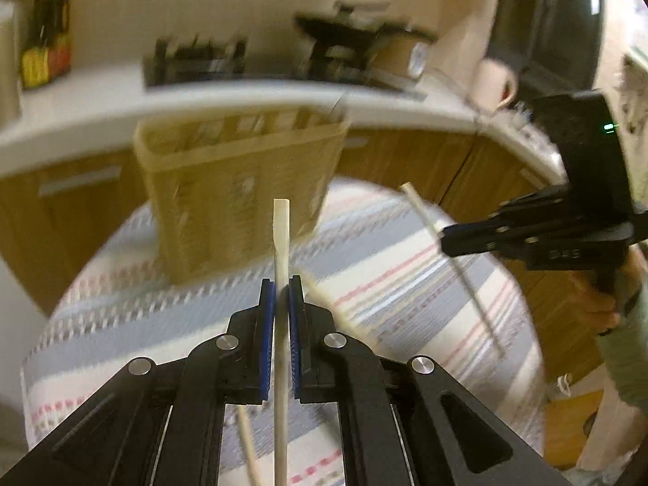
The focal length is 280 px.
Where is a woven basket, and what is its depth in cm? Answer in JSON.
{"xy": [238, 189], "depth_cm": 21.8}
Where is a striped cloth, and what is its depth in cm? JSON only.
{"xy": [398, 281], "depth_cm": 30.3}
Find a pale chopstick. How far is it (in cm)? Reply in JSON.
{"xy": [281, 235], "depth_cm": 12.7}
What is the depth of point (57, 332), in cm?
19.0
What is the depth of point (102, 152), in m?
0.327
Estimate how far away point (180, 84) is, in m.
0.411
